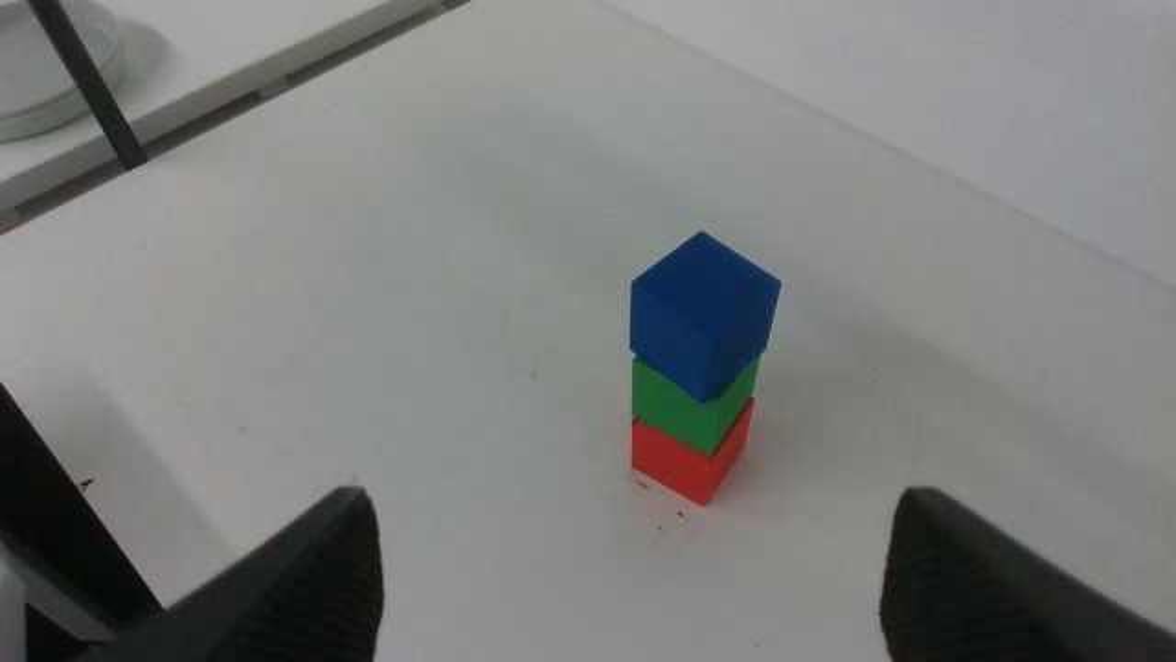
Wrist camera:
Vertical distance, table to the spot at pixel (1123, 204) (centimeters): 6
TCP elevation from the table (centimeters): 32
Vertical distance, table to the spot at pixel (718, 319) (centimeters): 16
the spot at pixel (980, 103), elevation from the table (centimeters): 8
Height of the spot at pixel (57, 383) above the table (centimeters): 0
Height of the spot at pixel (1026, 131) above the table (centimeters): 8
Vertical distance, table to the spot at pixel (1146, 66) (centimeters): 15
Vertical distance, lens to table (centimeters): 43
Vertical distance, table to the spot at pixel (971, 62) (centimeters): 11
